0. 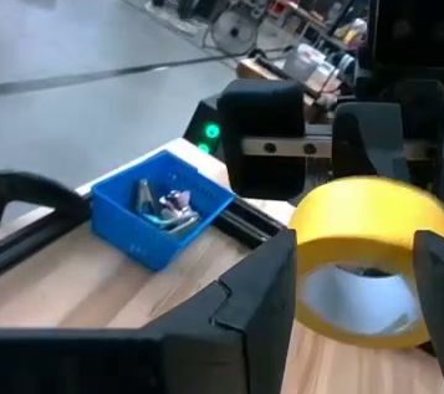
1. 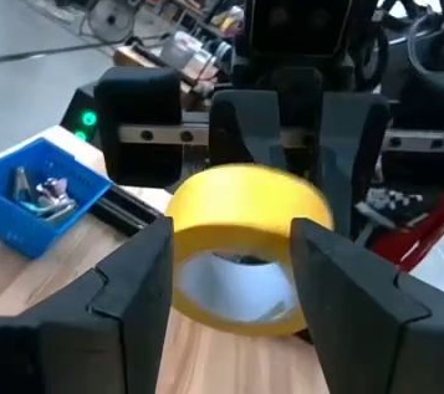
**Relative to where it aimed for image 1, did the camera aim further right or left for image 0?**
Left

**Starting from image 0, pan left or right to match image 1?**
Right

